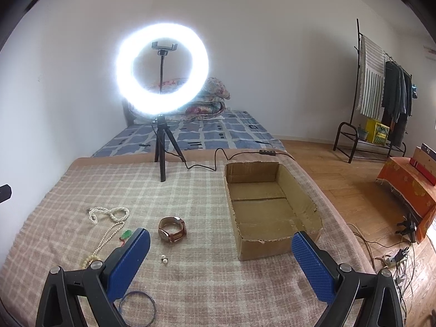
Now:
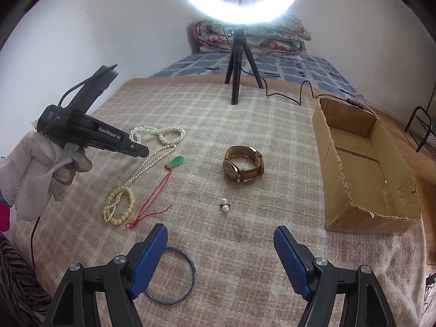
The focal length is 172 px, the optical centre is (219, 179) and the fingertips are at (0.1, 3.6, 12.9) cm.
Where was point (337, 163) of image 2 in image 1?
[233, 216]
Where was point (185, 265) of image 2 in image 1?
[147, 300]
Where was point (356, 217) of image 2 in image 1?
[253, 247]
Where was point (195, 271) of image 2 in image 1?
[154, 302]
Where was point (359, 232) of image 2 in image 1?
[269, 255]
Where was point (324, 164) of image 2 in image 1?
[230, 216]
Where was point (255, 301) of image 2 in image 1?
[200, 315]
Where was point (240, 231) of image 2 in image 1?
[178, 273]
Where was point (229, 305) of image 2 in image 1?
[183, 320]
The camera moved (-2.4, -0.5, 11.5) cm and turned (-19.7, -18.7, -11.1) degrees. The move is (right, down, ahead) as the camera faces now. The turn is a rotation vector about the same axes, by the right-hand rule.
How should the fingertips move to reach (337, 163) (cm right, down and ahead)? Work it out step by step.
In image 1: (233, 216)
Lens distortion: too large to triangulate
Estimated depth ~ 16.8 cm
Right of the camera ~ 14.1 cm
Down from the camera ~ -1.9 cm
From the fingertips = (right, down, depth) - fingertips = (14.1, -1.9, 16.8) - (0.1, 3.6, 12.9) = (14.0, -5.5, 3.9) cm
Between the fingers? no
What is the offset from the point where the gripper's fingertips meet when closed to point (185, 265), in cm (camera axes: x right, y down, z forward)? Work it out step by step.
In image 1: (147, 300)
Lens distortion: too large to triangulate
Estimated depth ~ 17.4 cm
Right of the camera ~ -3.9 cm
Down from the camera ~ 9.7 cm
From the fingertips = (right, down, depth) - fingertips = (-3.9, 9.7, 17.4) - (0.1, 3.6, 12.9) = (-4.0, 6.1, 4.5) cm
Between the fingers? no
